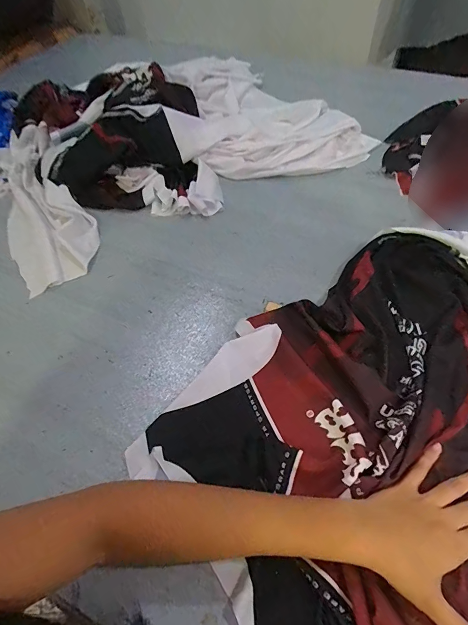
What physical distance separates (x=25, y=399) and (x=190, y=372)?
7.85 inches

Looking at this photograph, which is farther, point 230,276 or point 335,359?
point 230,276

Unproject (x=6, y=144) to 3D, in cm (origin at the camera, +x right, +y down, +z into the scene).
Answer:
(-45.0, -33.3, 71.1)

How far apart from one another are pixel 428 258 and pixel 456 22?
69.04 inches

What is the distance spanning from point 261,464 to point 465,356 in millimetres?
272

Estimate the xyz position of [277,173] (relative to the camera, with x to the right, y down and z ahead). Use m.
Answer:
(0.081, -0.259, 0.667)

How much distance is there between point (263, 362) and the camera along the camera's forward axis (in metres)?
0.432

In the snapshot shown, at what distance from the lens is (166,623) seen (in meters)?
0.295

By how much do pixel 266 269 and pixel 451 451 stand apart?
0.309m

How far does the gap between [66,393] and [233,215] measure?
37.4 centimetres

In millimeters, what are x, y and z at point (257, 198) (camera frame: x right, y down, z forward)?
(42, -201, 634)

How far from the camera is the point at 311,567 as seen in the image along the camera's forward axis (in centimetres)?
30.3

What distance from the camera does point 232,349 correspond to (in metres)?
0.438

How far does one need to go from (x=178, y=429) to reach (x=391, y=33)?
2.137 metres

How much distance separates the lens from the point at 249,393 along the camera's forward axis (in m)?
0.415

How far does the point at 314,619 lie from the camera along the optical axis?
0.285 metres

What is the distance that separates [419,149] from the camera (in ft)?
2.161

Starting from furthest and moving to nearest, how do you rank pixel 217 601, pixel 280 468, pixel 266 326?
pixel 266 326 → pixel 280 468 → pixel 217 601

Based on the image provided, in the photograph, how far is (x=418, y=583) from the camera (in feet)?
0.912

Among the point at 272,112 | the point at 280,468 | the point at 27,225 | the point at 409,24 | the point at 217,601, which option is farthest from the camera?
the point at 409,24

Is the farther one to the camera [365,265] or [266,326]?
[365,265]

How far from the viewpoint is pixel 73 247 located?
0.563 metres

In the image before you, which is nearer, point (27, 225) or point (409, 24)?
point (27, 225)
